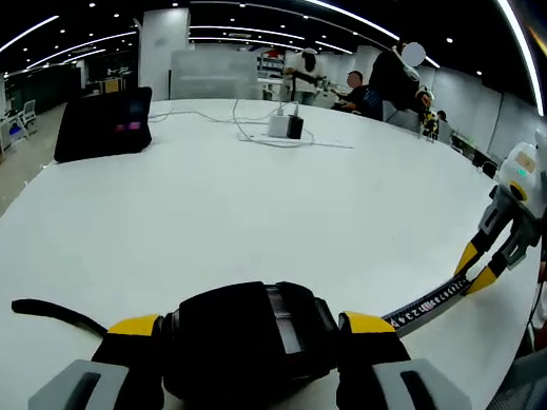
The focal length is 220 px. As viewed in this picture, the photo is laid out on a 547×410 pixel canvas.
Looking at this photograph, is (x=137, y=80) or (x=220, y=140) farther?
(x=137, y=80)

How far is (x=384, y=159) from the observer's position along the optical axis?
54.7 cm

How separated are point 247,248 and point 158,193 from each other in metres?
0.149

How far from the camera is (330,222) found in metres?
0.273

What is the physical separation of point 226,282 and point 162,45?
474.3 cm

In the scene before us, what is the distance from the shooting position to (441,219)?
1.090 ft

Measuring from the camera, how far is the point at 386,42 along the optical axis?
13.185 ft

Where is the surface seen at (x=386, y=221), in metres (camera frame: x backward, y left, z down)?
(-0.295, -0.164, 0.023)

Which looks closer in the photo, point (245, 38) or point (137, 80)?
point (137, 80)

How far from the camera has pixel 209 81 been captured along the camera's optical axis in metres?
0.974

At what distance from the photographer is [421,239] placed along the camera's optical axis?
271 millimetres

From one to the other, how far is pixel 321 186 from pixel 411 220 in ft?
0.528

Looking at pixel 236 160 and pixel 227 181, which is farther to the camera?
pixel 236 160

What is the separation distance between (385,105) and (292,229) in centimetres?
140.4

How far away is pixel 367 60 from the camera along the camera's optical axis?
4.928m

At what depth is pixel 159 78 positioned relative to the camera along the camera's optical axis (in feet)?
11.303

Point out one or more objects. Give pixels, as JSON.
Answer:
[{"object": "tape measure case", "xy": [241, 363]}]

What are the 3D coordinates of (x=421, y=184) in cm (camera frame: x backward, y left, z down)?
(-45.5, -35.9, -5.1)
